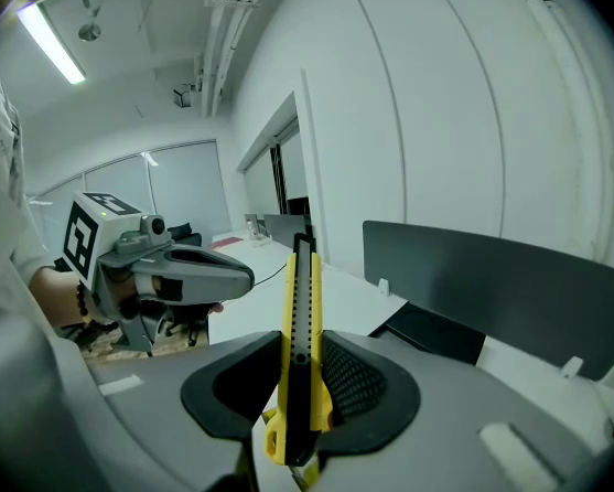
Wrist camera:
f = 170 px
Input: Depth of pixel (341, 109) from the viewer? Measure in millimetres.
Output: 610 mm
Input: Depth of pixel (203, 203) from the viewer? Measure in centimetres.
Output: 243.8 cm
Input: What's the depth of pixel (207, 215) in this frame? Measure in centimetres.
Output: 250.6 cm
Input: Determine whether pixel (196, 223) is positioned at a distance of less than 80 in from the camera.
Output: no
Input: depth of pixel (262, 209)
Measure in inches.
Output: 87.8 in
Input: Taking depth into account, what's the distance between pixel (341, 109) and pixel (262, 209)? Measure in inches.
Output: 70.5 in
